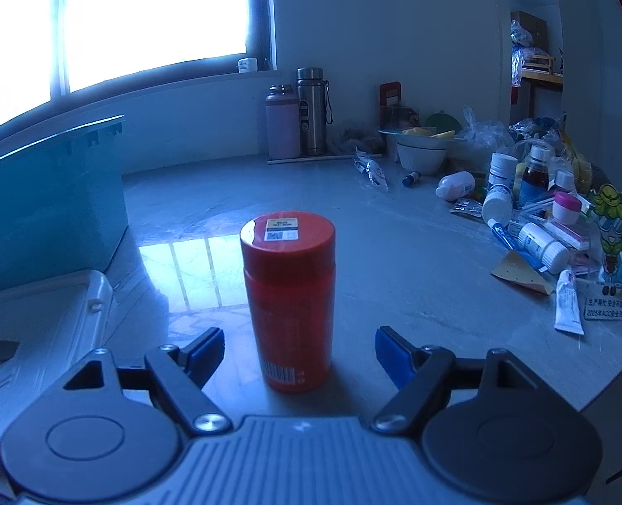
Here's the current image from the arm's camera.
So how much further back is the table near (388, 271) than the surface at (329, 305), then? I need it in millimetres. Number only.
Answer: 146
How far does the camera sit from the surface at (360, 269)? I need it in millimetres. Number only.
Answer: 314
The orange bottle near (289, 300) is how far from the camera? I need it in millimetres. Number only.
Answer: 147
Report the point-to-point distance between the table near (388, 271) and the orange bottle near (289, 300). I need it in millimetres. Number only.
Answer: 185
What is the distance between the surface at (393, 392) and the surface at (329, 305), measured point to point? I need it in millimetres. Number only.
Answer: 81
